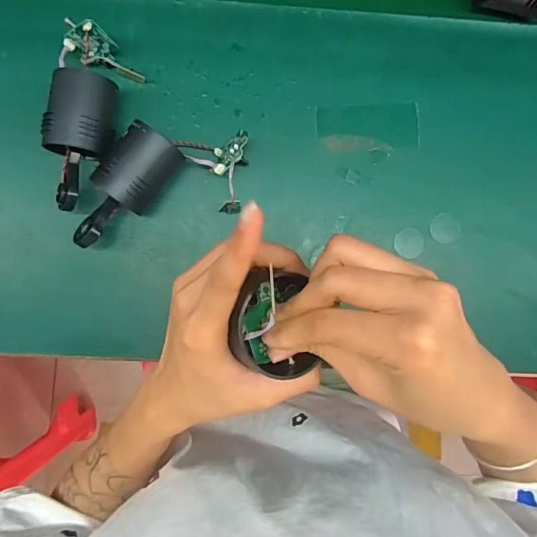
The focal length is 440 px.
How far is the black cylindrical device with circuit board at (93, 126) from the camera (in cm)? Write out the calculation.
Edges: (103, 29), (62, 211)
Actual span ≈ 16.4 cm
Apparent span = √((103 − 62)² + (211 − 29)²) = 187 px
Depth = focal length × actual span ÷ apparent span = 440 × 16.4 ÷ 187 = 38.6 cm
